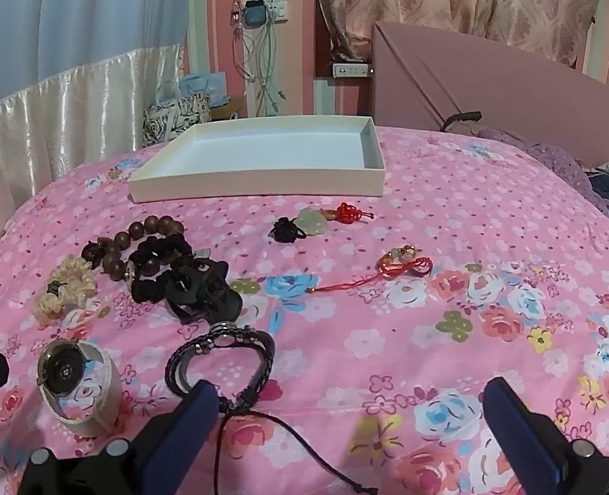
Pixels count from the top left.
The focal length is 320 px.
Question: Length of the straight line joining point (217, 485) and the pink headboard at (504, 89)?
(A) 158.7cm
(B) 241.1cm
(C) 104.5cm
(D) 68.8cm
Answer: A

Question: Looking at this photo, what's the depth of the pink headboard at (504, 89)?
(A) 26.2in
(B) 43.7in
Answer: B

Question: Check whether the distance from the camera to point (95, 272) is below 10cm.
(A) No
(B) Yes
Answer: A

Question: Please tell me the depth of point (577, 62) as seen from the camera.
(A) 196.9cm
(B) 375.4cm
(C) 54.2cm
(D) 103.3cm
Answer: D

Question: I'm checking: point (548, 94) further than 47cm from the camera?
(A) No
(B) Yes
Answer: B

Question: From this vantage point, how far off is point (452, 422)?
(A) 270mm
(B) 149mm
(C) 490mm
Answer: B

